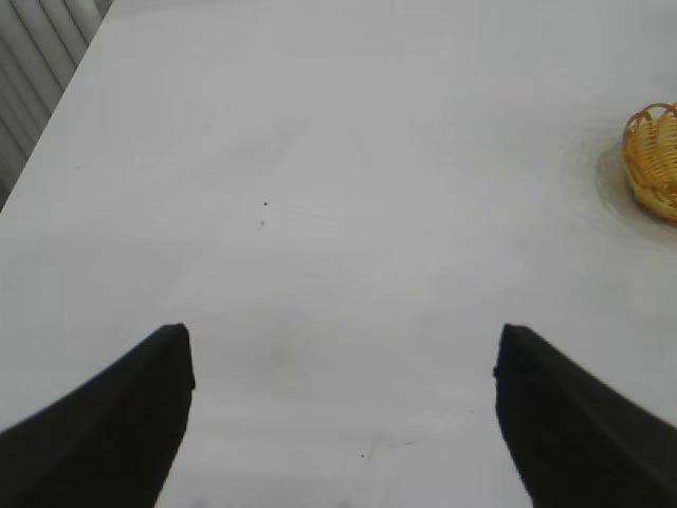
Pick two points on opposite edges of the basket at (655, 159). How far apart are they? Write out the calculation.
True size ≈ 8.1 cm
Opposite edges: (648, 106), (648, 212)
Size in pixels = 212 − 106 = 106 px
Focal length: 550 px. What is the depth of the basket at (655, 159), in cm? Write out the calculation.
Depth = focal length × true size / size in pixels = 550 × 8.1 / 106 = 42.0 cm
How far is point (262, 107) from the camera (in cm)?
48.3
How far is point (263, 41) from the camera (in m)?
0.539
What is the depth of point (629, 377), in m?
0.336
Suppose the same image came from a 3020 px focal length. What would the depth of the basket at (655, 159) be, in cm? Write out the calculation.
Depth = focal length × true size / size in pixels = 3020 × 8.1 / 106 = 230.8 cm
